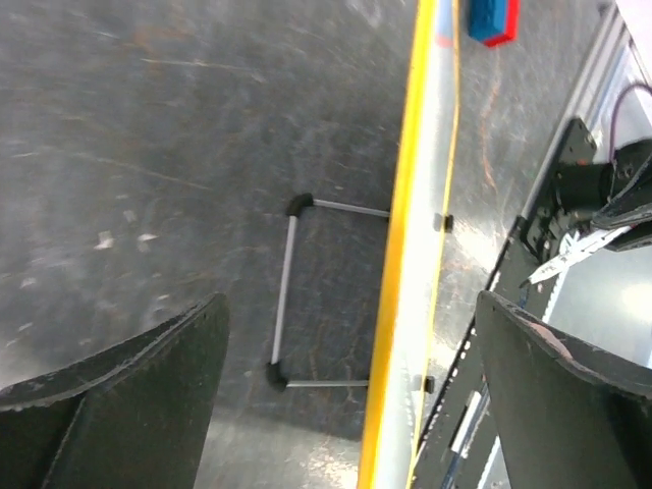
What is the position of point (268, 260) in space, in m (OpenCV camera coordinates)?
(-0.044, 0.012, 0.350)

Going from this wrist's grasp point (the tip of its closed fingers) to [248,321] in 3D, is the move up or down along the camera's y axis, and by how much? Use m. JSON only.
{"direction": "down", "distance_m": 0.040}

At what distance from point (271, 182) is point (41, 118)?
15.0cm

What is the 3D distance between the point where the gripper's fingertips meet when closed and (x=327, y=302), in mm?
234

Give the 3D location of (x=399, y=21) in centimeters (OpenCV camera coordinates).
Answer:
(7.0, -20.8, 40.7)

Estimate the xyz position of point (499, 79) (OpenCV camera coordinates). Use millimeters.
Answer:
(198, -187, 487)

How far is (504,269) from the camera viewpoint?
19.94 inches

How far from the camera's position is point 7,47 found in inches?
10.28

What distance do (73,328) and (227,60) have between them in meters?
0.209

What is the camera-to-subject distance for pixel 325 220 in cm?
37.6

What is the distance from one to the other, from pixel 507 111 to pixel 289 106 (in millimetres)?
283

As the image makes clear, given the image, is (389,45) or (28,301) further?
(389,45)

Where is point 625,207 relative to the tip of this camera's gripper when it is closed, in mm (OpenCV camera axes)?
(159, -40, 85)

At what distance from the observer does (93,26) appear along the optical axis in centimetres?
28.1

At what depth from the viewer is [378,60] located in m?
0.397

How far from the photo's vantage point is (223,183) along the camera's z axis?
12.93 inches

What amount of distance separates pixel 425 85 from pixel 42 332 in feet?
0.865

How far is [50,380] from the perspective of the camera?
8.2 cm

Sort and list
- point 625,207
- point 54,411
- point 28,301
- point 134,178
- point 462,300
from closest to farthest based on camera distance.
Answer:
1. point 54,411
2. point 625,207
3. point 28,301
4. point 134,178
5. point 462,300

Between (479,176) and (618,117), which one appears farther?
(618,117)

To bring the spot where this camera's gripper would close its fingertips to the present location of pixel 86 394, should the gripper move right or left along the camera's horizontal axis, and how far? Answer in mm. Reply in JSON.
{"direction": "left", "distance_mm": 47}

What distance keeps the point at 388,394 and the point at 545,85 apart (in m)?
0.524

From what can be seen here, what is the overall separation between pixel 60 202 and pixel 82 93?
0.224 ft

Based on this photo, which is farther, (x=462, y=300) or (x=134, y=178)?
(x=462, y=300)

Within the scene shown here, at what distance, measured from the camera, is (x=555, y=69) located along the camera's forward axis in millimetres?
544

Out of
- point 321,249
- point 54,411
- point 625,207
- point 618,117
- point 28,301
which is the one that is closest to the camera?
point 54,411

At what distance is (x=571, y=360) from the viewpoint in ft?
0.280
